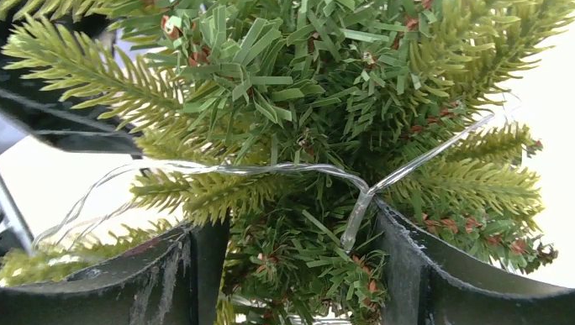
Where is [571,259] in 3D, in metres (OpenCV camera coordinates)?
(0.317, 0.108, 0.387)

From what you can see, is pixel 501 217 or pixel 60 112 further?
pixel 60 112

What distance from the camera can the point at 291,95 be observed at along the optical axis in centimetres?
10.9

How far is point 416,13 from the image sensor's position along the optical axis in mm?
114

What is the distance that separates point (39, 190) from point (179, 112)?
22.59 inches

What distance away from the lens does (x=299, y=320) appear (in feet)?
0.42

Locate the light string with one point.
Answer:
(357, 217)

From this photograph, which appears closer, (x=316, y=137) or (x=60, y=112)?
(x=316, y=137)

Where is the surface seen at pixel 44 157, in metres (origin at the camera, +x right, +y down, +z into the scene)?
(-0.391, -0.009, 0.604)

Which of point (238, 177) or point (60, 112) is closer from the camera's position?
point (238, 177)

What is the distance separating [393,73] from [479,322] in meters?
0.08

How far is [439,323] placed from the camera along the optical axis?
0.228 ft

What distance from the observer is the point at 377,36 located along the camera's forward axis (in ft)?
0.36

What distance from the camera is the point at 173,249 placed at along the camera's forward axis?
9.1 cm

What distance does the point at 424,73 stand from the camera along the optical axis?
0.12 m

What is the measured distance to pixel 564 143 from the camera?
1.486ft

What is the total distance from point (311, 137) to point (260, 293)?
0.06m
